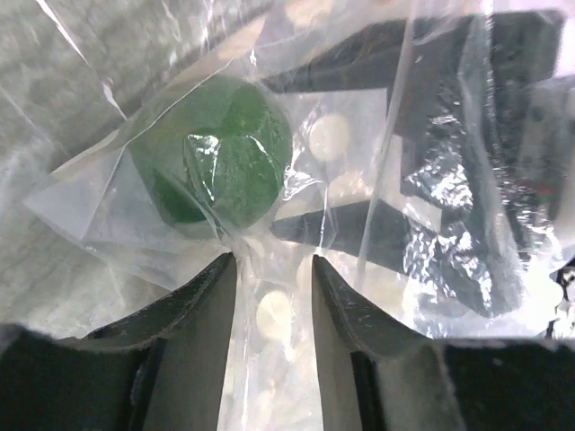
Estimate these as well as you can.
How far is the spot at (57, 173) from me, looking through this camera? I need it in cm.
16.7cm
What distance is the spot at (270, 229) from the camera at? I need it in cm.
22.4cm
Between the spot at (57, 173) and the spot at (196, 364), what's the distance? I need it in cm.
12.4cm
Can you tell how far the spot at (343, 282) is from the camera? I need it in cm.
11.3cm
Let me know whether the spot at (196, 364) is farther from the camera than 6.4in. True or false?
False
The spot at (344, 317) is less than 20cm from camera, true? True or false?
True
